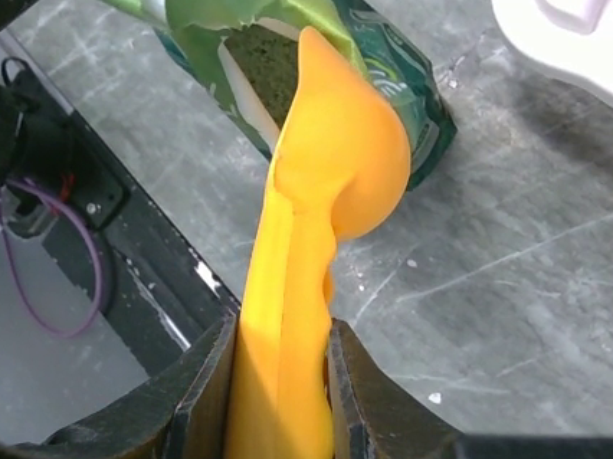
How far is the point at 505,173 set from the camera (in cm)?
42.7

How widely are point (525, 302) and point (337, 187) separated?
0.966 ft

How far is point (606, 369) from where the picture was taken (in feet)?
1.288

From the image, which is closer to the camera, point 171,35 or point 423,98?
point 171,35

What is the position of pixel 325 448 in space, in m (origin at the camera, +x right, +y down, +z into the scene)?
(0.004, 0.043, 0.110)

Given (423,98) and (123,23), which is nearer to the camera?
(423,98)

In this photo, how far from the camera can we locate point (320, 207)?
16.4cm

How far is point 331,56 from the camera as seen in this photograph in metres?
0.203

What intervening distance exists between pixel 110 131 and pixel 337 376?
528 millimetres

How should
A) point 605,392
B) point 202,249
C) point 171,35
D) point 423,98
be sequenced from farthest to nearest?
point 202,249 > point 605,392 > point 423,98 > point 171,35

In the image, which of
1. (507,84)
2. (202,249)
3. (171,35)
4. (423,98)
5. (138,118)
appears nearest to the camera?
(171,35)

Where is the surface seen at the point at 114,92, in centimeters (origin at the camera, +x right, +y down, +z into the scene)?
(-19.3, -13.7, 57.2)

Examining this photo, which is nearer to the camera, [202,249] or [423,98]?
[423,98]

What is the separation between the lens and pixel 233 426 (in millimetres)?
113

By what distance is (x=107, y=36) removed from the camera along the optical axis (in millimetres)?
579

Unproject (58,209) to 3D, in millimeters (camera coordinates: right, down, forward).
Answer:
(-254, -20, 575)

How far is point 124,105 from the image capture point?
566mm

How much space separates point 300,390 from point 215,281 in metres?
0.406

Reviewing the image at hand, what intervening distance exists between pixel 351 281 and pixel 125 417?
393mm

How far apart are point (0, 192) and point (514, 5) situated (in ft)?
1.775

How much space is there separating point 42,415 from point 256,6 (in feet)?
1.691

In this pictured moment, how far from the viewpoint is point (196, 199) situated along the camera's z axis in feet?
1.734

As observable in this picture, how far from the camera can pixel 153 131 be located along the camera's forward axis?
551 millimetres
